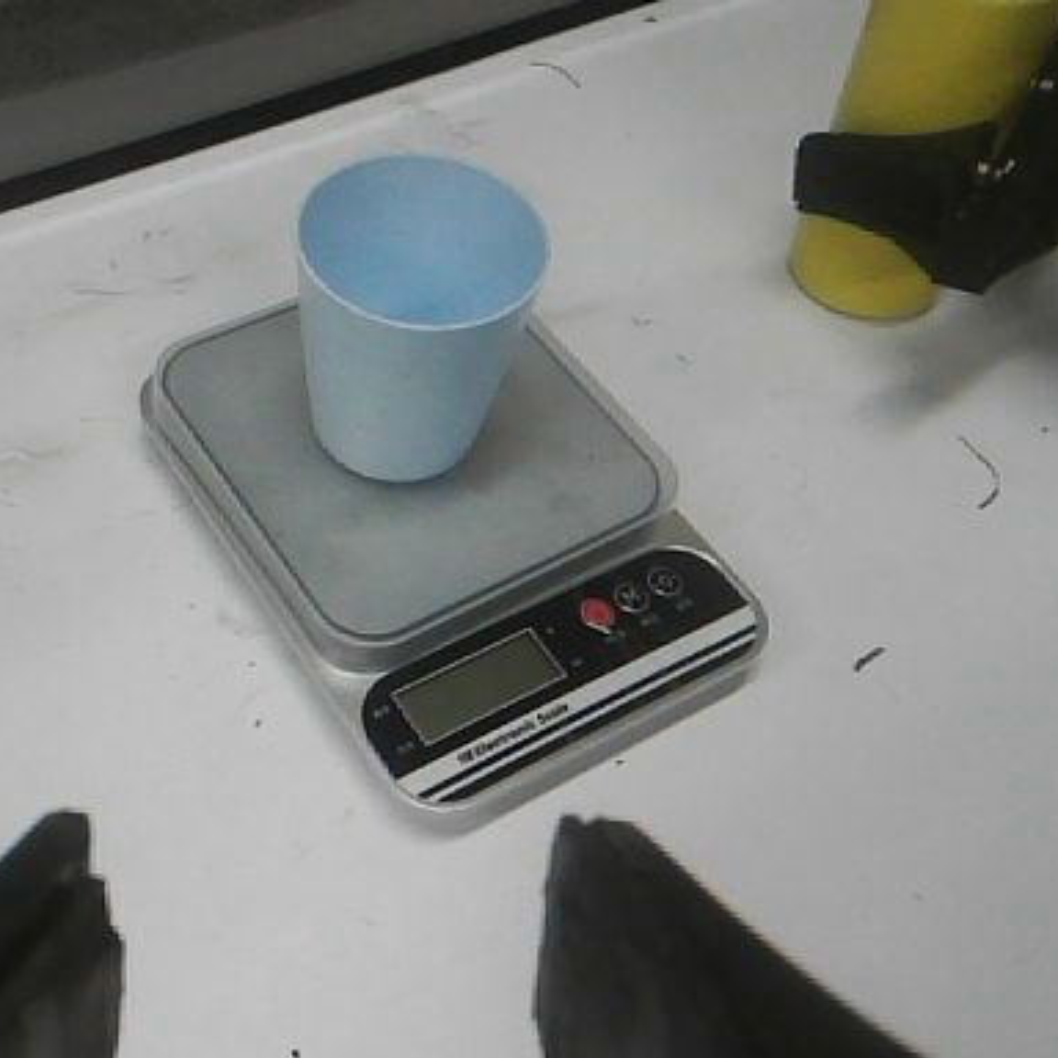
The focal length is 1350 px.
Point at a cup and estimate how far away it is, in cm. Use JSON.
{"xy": [420, 249], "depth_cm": 43.3}
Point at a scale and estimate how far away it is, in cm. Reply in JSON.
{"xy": [505, 618], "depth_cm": 43.6}
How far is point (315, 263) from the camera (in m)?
0.41
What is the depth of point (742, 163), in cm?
62.3
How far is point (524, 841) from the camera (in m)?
0.42
